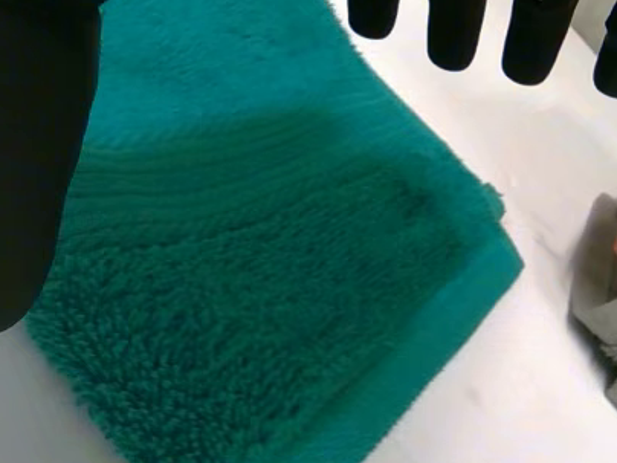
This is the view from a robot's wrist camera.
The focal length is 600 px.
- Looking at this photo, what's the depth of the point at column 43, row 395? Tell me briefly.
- 12.5 centimeters, roughly.
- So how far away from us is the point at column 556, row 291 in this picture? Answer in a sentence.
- The camera is 26.5 centimeters from the point at column 556, row 291.
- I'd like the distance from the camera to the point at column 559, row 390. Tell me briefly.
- Close to 22.3 centimeters.
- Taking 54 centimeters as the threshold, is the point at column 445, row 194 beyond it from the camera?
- no
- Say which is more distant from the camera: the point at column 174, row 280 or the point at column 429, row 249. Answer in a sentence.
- That's the point at column 429, row 249.
